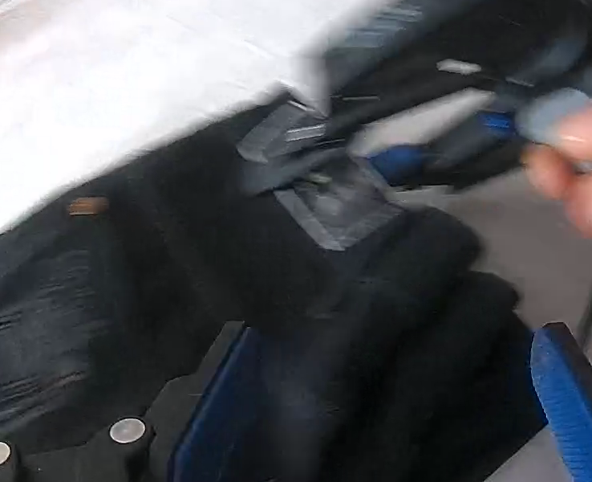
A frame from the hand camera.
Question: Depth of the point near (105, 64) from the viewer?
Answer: 22.4 inches.

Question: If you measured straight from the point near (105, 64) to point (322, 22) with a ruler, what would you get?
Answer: 11.0 inches.

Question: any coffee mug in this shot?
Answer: No, there's no coffee mug in view.

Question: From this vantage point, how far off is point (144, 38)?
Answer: 23.7 inches.

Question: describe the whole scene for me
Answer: A dark garment that looks like black jeans lies bunched up on a pale surface. A black-and-blue tool reaches over it from the upper right with part of a hand beside it, and blue gripper jaws show at the bottom. The upper part of the picture is motion-blurred.

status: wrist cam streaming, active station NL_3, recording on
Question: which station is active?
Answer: NL_3

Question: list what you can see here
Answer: A dark garment, a pale surface, blue-and-black gripper jaws, another black-and-blue gripper-like tool, and part of a person's hand.

